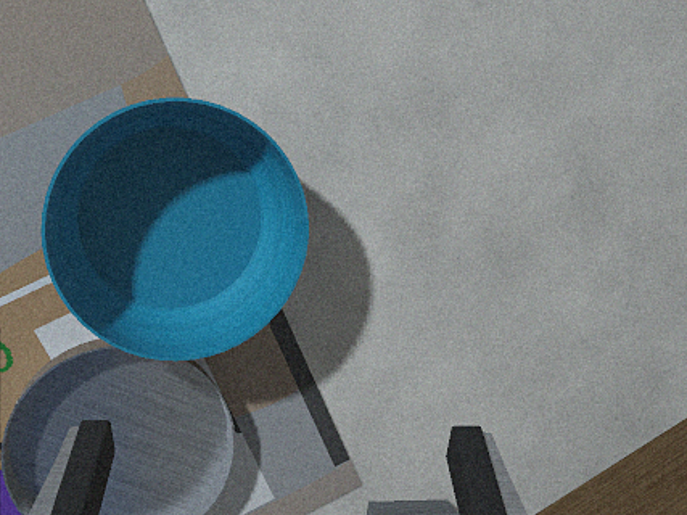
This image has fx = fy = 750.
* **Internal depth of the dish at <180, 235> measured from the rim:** 3.8 cm
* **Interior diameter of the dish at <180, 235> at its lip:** 10.6 cm
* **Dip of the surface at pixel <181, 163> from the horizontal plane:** 0 deg
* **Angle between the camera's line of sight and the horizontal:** 68 deg
